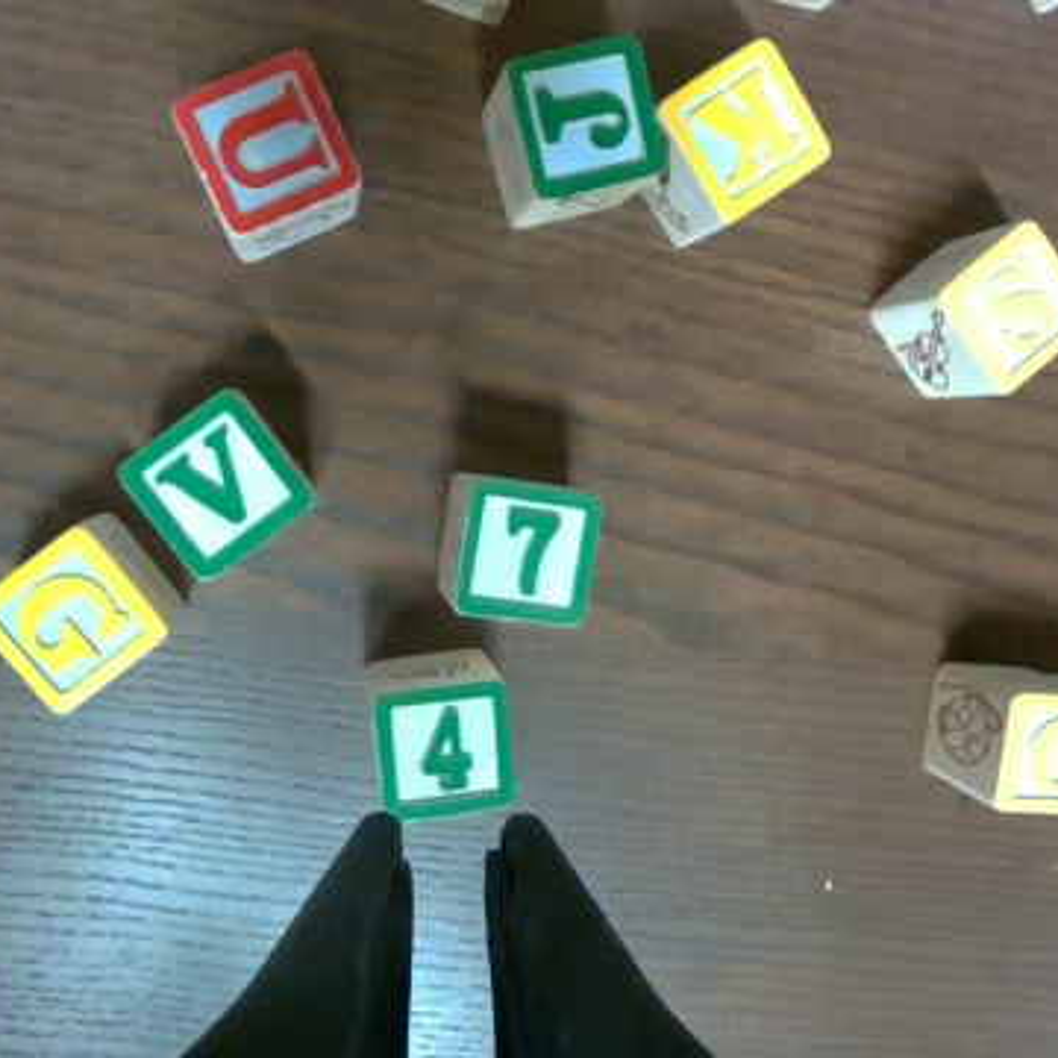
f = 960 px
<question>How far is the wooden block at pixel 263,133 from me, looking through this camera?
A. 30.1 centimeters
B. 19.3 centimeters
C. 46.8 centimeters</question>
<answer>B. 19.3 centimeters</answer>
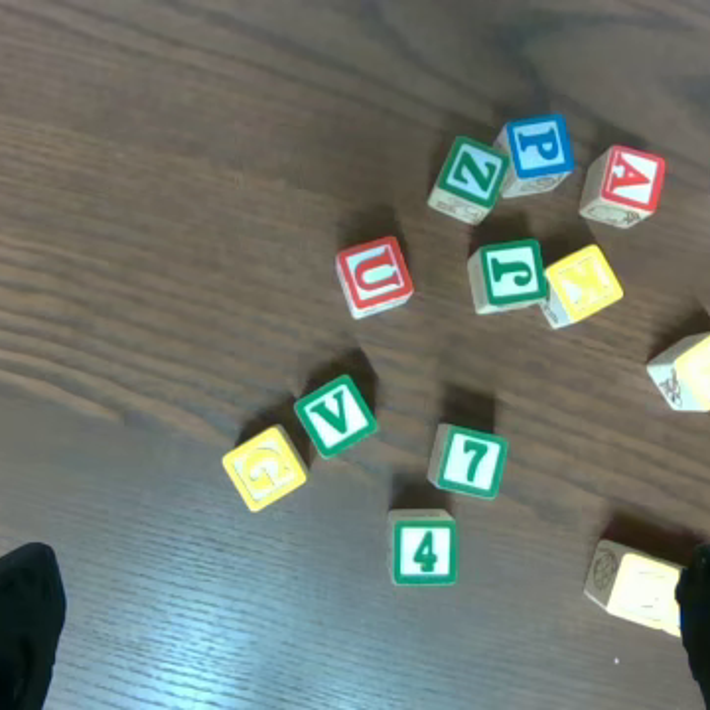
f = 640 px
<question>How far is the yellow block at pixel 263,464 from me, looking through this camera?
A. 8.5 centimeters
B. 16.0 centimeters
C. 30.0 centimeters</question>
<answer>C. 30.0 centimeters</answer>
